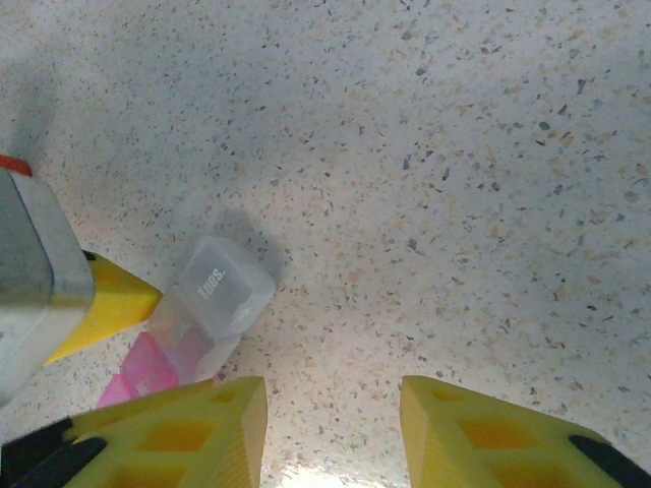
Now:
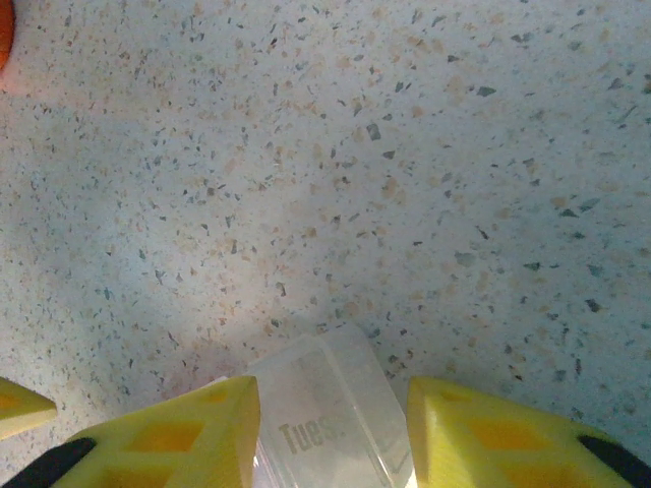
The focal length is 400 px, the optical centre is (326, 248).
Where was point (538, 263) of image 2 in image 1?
[302, 168]
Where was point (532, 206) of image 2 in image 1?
[292, 146]
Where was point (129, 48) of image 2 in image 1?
[100, 162]
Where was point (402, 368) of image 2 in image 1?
[265, 251]
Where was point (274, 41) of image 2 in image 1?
[171, 126]
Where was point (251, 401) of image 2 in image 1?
on the gripper
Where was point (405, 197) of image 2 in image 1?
[244, 168]
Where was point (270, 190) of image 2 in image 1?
[185, 198]
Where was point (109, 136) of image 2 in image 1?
[96, 215]
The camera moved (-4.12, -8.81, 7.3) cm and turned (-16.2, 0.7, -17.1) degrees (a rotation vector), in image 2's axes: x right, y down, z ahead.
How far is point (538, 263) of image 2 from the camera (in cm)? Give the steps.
Match in image 1: (302, 168)
Lens distortion: small
Without the rotation = (302, 168) rotated by (16.2, -0.7, 17.1) degrees = (340, 37)
Disparity in y = 37 - 263 = -226 px
Pixels from centre = 37 - 248 = -211 px
Depth = (focal length × move down - pixels from centre × move ahead) / disparity = (400 × (-8.81) - (-211) × 7.3) / (-226) = (-3524 - (-1540.3)) / (-226) = -1983.7 / (-226) = 8.8 cm
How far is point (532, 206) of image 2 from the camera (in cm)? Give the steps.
Match in image 1: (292, 146)
Lens distortion: small
Without the rotation = (292, 146) rotated by (16.2, -0.7, 17.1) degrees = (336, 7)
Disparity in y = 7 - 206 = -199 px
Pixels from centre = 7 - 248 = -241 px
Depth = (focal length × move down - pixels from centre × move ahead) / disparity = (400 × (-8.81) - (-241) × 7.3) / (-199) = (-3524 - (-1759.3)) / (-199) = -1764.7 / (-199) = 8.9 cm
